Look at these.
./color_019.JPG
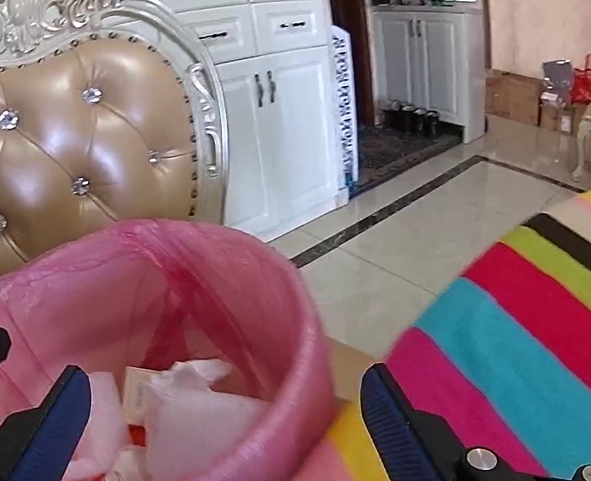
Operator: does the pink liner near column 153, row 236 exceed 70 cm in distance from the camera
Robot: Nope.
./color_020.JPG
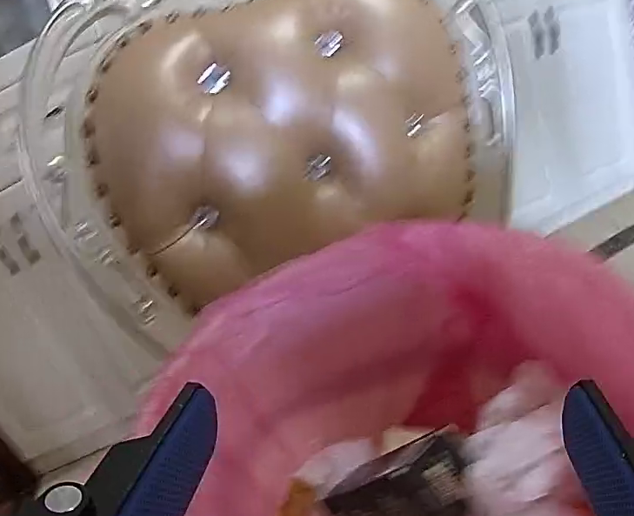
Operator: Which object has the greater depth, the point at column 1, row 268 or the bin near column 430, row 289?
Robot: The point at column 1, row 268.
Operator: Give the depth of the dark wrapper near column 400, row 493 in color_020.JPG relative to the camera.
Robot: 22.7 cm.
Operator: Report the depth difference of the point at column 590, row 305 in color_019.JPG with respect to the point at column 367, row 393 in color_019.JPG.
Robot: 15.4 cm.
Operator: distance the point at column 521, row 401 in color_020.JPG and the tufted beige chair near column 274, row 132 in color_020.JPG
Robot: 34.9 cm.
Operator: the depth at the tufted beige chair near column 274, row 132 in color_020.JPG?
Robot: 50.2 cm.
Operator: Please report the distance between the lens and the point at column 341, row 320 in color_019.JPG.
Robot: 140.7 cm.
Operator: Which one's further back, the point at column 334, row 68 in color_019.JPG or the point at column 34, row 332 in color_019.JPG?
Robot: The point at column 334, row 68 in color_019.JPG.
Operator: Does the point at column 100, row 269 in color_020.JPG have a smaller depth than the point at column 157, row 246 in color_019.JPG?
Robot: Nope.
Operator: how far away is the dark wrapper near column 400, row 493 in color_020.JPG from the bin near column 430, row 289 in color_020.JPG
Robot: 11.4 cm.
